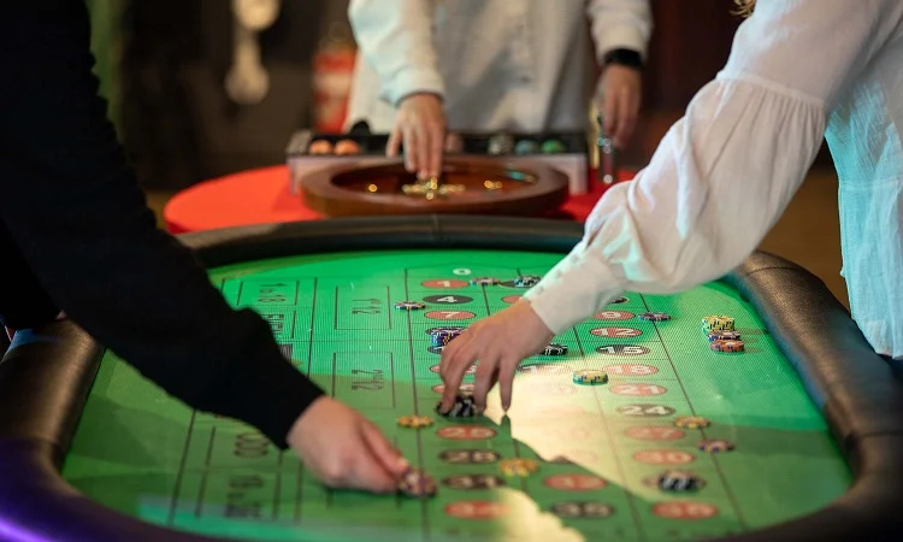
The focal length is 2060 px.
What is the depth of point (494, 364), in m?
2.525
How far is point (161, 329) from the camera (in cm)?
230.5
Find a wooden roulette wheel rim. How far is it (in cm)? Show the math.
Pixel: (458, 171)
Edge pixels: (304, 190), (566, 186)
Size in the image = sqrt((566 - 304)^2 + (190 - 186)^2) = 262 px
Physical size ≈ 47.0 cm
Depth = focal length * physical size / size in the image = 2060 * 47.0 / 262 = 369.5 cm
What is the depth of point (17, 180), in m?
2.269
